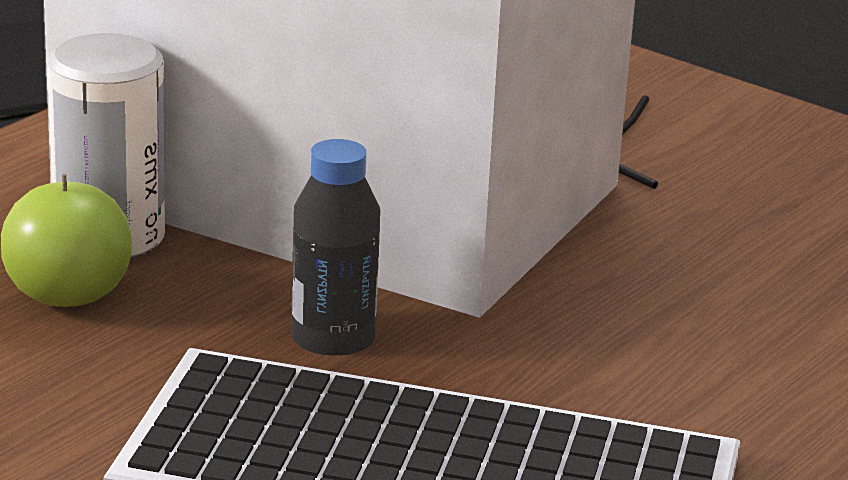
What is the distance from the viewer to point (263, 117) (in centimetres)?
131.2

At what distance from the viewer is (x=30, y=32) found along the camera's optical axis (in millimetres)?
2855

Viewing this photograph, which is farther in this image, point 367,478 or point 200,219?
point 200,219

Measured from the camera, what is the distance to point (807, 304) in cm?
132.9

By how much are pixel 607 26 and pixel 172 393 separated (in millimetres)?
367

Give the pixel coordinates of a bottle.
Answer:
[335,253]

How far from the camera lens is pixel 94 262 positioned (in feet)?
4.111

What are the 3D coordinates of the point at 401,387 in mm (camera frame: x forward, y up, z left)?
(1201, -78, 12)

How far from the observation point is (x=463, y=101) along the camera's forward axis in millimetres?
1243

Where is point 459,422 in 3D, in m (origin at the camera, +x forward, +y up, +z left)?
(1.171, -0.095, -0.018)

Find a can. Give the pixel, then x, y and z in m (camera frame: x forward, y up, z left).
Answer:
(112, 126), at (1.290, 0.065, 0.178)

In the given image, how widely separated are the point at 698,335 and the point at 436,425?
20.1 centimetres

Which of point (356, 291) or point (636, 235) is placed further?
point (636, 235)

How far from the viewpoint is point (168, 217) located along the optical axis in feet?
4.521

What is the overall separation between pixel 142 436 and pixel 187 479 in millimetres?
45

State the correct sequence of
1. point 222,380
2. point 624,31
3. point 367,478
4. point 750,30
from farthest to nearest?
1. point 750,30
2. point 624,31
3. point 222,380
4. point 367,478

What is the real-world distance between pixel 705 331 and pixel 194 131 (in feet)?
1.060

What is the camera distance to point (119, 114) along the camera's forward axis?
1.288 m

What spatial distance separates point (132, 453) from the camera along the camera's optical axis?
1.134 metres
